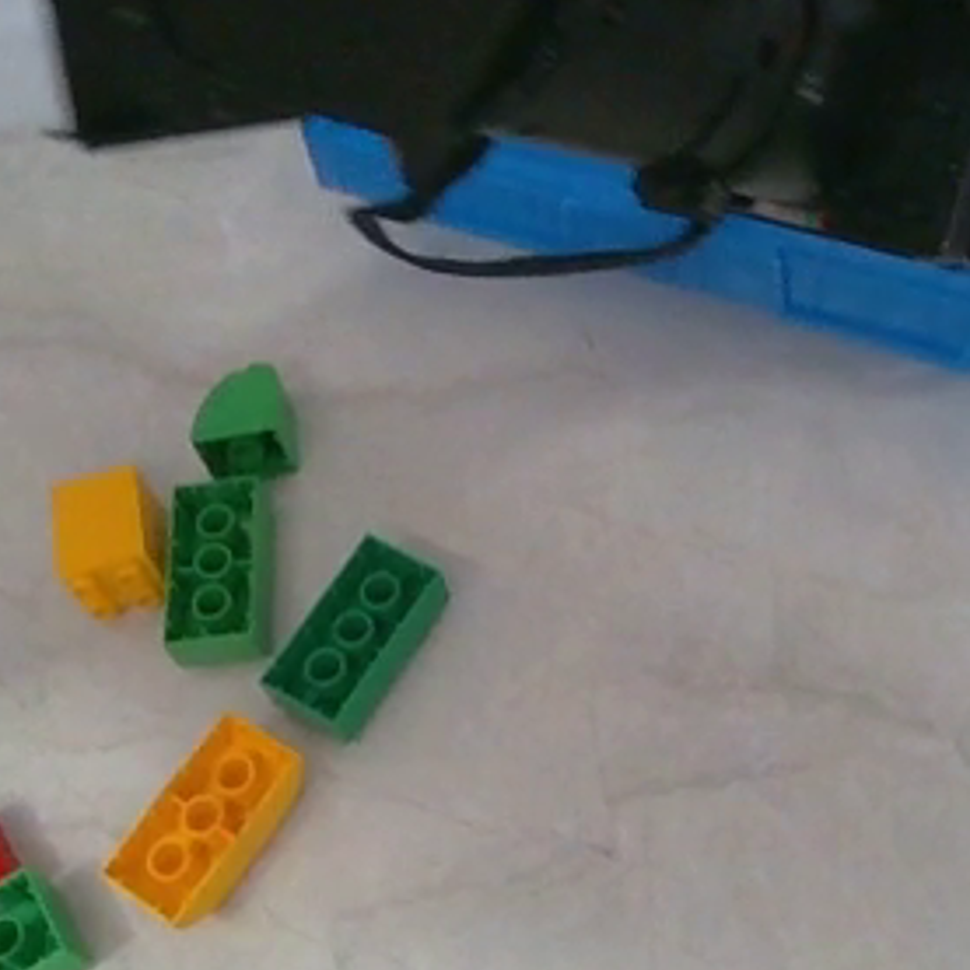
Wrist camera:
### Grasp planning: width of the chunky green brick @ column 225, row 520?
3.6 cm

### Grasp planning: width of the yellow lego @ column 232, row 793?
3.6 cm

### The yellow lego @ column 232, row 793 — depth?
43.3 cm

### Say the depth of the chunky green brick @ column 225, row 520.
48.8 cm

